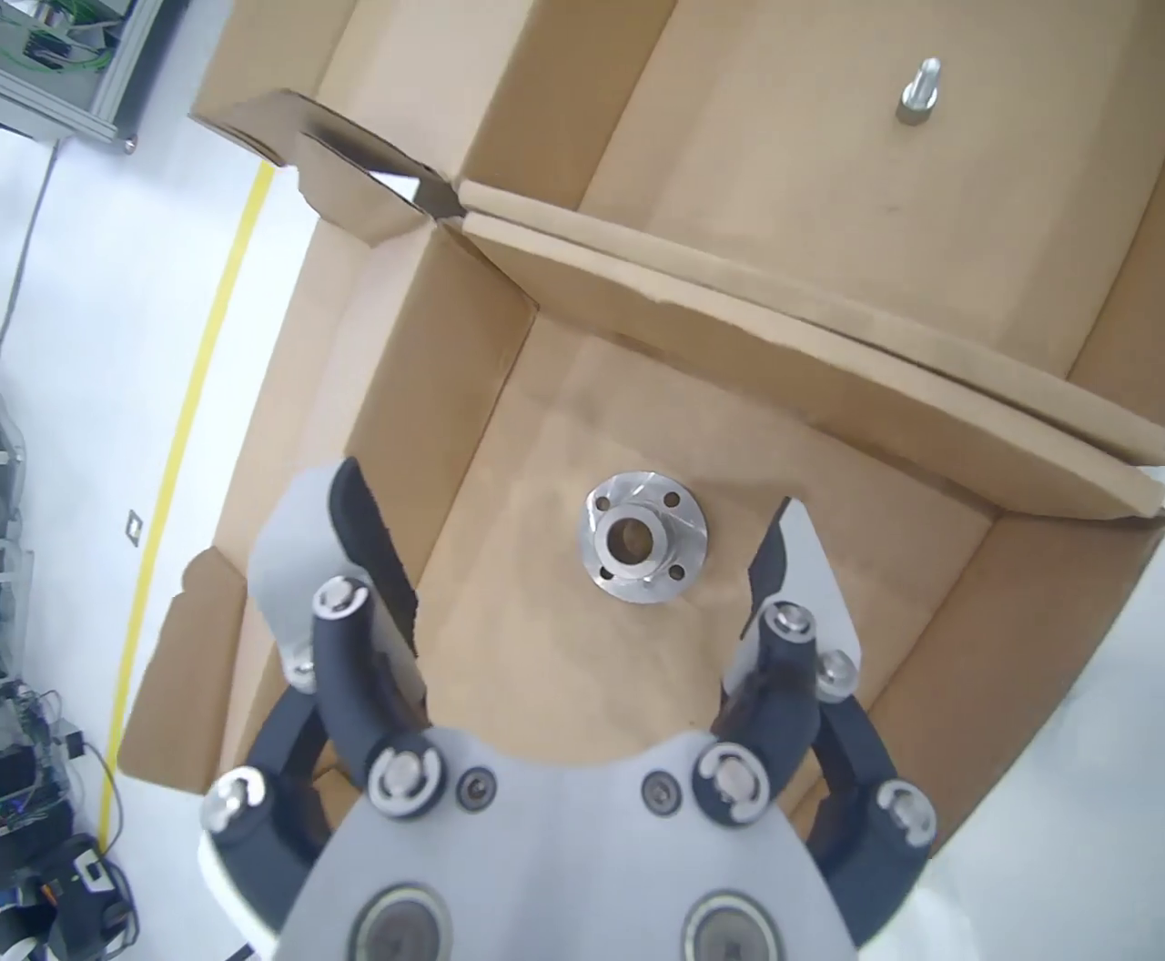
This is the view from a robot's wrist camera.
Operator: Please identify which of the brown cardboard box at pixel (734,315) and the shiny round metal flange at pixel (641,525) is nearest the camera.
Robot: The brown cardboard box.
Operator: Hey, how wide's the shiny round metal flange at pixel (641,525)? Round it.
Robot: 6 cm.
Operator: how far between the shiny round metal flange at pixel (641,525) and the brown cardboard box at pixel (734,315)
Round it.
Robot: 9 cm.
